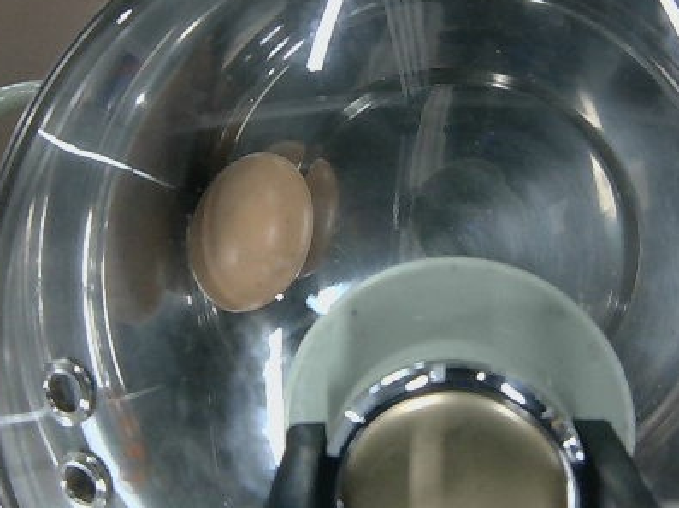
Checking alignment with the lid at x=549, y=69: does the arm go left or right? Right
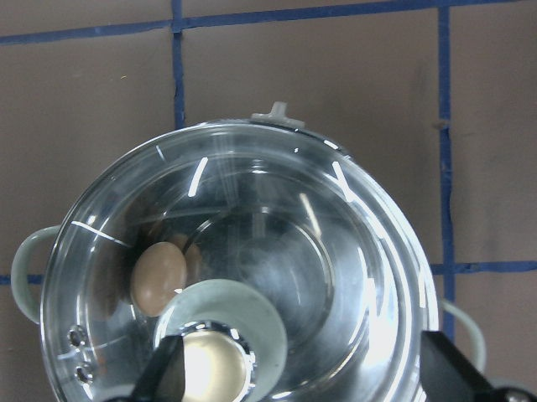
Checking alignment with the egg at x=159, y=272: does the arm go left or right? Left
